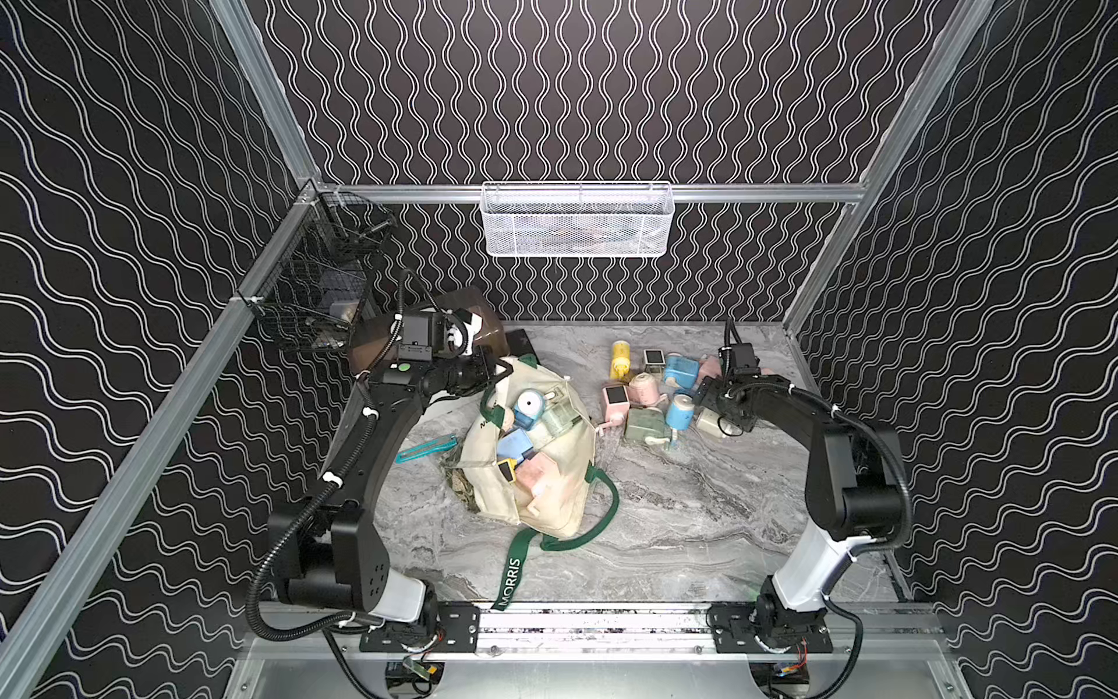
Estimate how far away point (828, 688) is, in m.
0.693
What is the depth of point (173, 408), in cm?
58.3
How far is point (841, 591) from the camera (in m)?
0.801
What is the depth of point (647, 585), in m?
0.807
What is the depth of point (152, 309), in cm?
57.4
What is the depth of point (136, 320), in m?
1.098
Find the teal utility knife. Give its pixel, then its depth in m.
(450, 441), 0.981 m
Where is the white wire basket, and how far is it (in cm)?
(640, 224), 88.3 cm
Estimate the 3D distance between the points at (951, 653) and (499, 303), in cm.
118.0
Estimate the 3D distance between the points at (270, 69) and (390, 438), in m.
0.714
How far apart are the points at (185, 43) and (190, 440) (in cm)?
58.0
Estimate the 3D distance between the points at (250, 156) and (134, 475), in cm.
55.9
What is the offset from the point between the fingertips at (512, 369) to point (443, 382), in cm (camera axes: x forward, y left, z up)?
-13.3, 9.2, -2.1
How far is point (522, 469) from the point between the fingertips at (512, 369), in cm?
22.4
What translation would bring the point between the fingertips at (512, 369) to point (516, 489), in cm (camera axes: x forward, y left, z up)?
8.0, 0.1, -24.6
